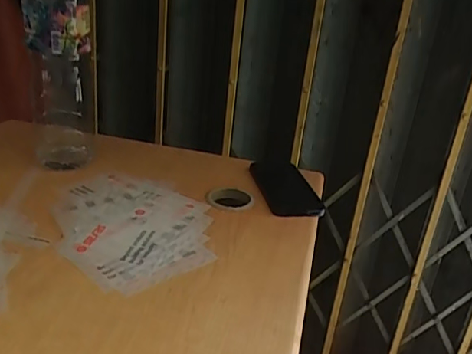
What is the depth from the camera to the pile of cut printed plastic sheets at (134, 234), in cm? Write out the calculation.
Edges: (55, 218), (211, 218)
True span across the view: about 19.0 cm
Apparent span = 211 - 55 = 156 px
Focal length: about 470 px
Depth = focal length * true span / apparent span = 470 * 19.0 / 156 = 57.2 cm
